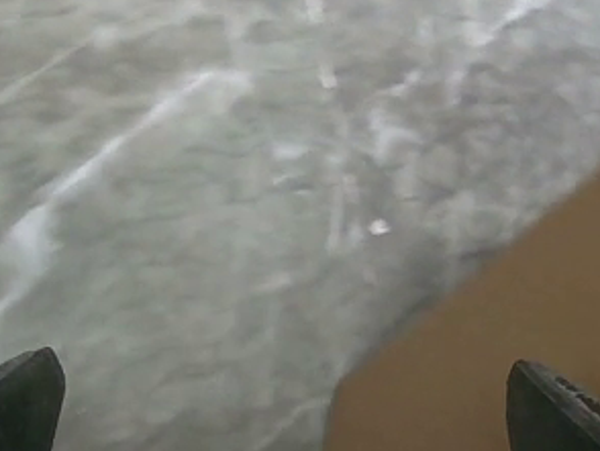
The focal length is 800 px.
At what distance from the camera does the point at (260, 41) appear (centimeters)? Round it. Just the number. 28
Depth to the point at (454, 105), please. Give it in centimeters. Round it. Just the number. 32
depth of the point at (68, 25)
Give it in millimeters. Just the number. 239
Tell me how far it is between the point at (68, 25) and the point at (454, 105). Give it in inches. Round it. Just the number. 6
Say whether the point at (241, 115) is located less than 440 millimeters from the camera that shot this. yes
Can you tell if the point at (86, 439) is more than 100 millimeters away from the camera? yes
